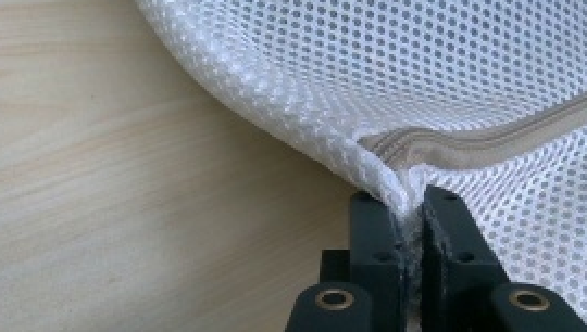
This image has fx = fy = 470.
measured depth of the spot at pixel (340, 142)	4.4 inches
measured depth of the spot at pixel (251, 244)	6.8 inches
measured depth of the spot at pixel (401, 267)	3.1 inches
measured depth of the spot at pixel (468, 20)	6.7 inches
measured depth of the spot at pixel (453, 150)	5.6 inches
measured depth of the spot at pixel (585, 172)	6.0 inches
